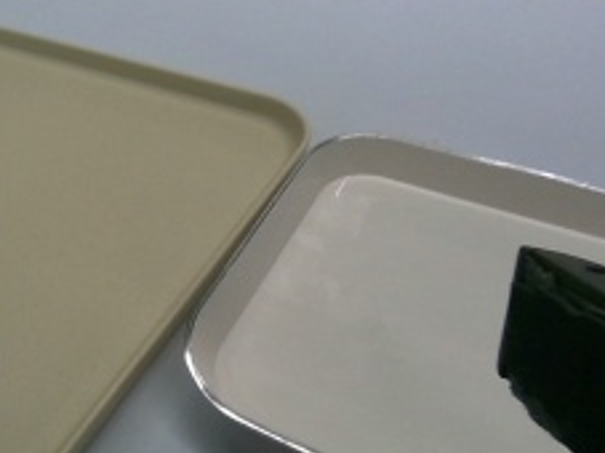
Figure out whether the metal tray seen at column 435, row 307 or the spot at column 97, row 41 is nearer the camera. metal tray seen at column 435, row 307
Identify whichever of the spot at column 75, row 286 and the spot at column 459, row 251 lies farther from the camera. spot at column 459, row 251
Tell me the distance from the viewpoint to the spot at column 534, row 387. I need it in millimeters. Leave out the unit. 93
